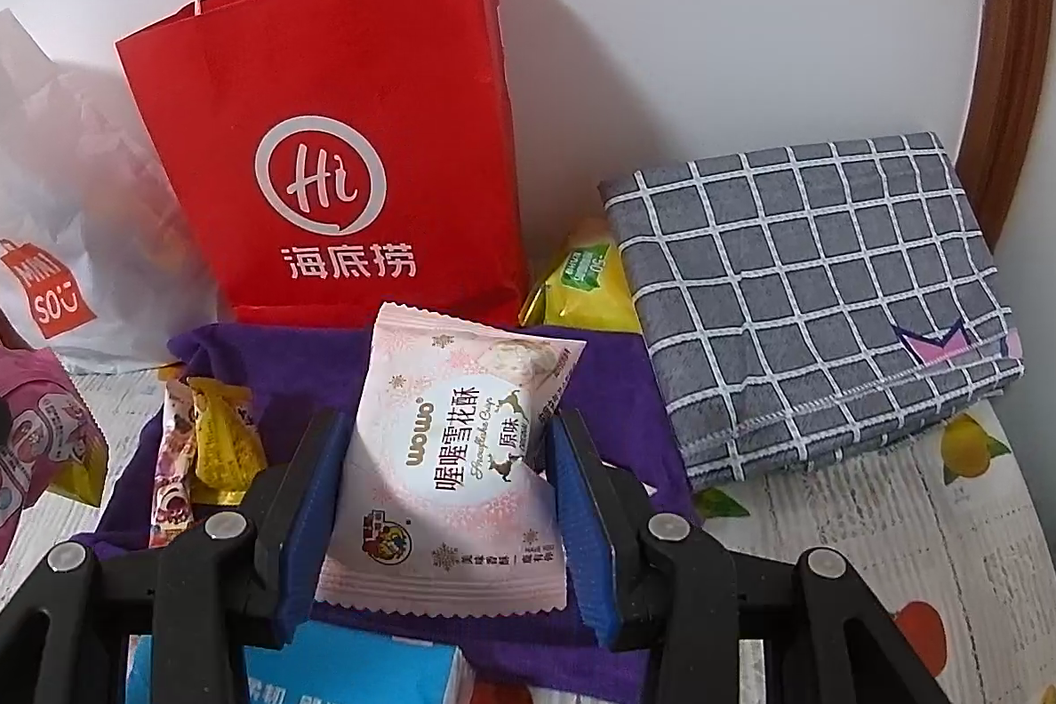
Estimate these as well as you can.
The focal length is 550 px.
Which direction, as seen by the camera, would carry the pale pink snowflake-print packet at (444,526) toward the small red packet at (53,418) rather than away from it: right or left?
left
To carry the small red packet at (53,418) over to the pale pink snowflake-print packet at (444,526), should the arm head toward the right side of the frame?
yes
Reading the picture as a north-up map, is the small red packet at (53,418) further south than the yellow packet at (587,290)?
yes
